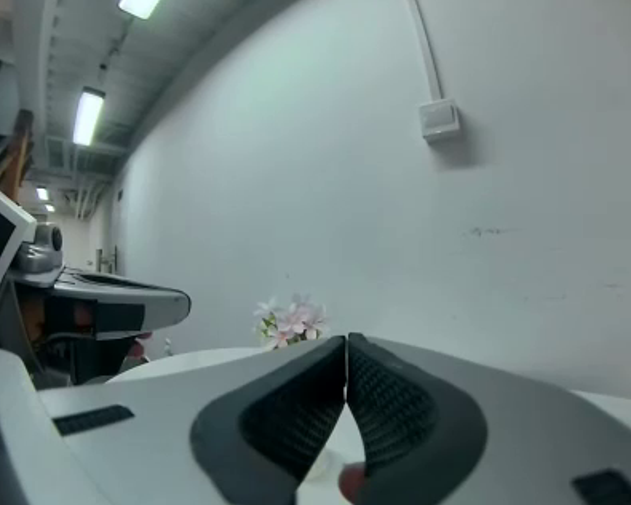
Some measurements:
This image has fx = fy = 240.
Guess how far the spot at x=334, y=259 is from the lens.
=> 65.3 centimeters from the camera.
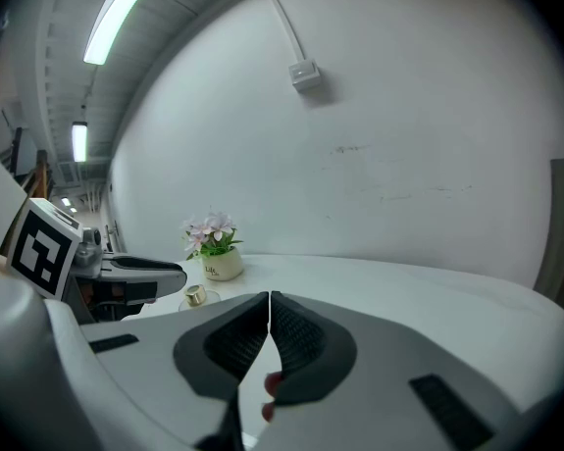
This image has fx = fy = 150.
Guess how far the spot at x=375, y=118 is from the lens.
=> 30.2 centimeters from the camera.
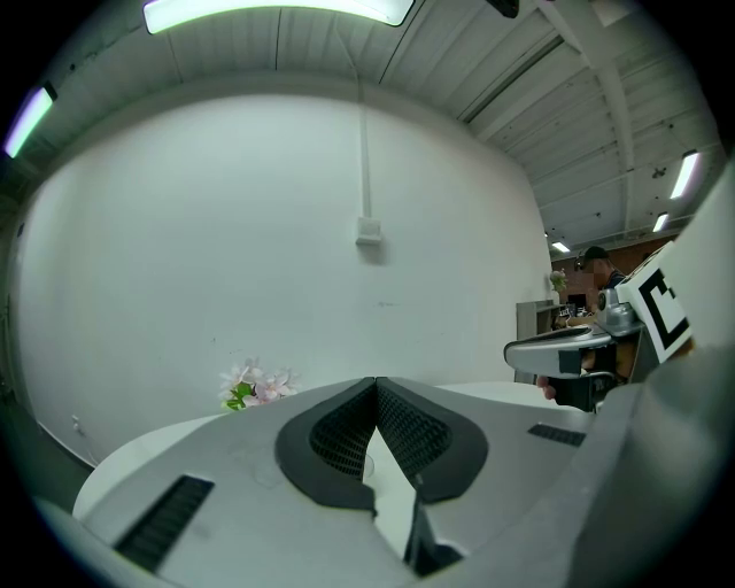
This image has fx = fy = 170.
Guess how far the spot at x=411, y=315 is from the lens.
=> 62.9 centimeters from the camera.
